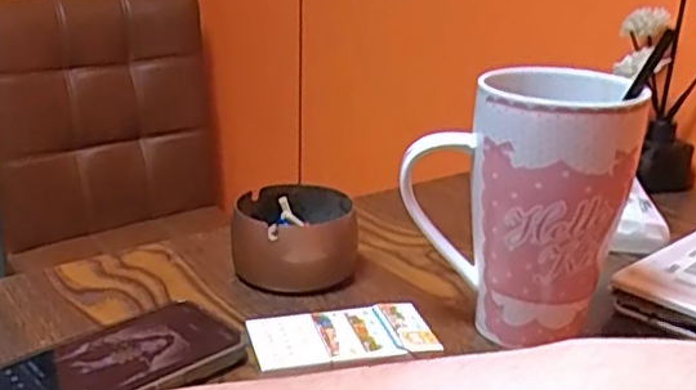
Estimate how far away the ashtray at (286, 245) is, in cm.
54.5
